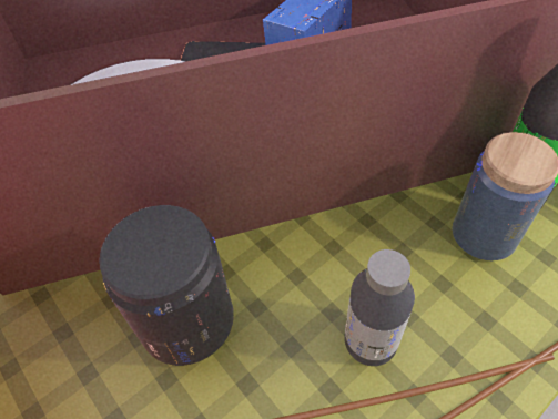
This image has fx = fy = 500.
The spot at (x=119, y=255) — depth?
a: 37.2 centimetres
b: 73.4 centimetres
a
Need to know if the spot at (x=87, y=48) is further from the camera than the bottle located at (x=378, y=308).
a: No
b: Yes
b
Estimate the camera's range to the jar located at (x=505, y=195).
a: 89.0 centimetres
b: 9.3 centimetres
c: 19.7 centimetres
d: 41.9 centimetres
d
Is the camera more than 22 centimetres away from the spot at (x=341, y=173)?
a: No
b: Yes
b
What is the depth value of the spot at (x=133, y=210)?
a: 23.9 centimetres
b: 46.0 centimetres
b
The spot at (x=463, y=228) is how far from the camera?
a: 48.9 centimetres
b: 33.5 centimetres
a
